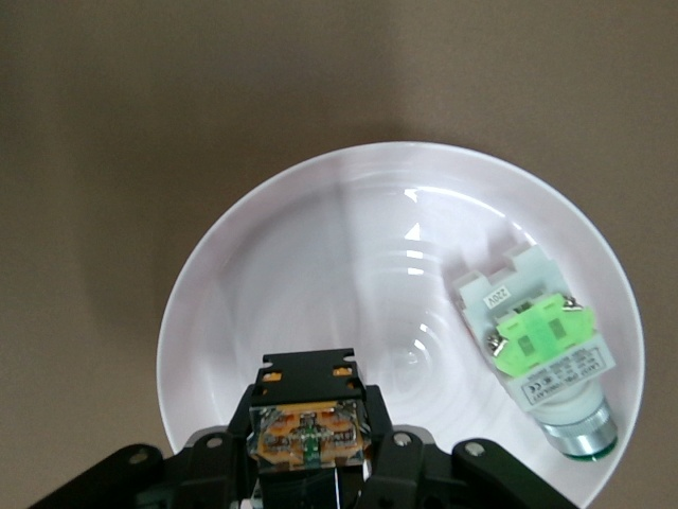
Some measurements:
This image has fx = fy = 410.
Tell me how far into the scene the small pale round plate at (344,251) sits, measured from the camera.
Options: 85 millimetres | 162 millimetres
162 millimetres

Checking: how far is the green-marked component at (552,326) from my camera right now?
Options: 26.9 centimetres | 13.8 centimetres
13.8 centimetres

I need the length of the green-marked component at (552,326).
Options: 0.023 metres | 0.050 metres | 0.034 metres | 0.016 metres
0.034 metres

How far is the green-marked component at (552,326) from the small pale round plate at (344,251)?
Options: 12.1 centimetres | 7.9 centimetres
7.9 centimetres

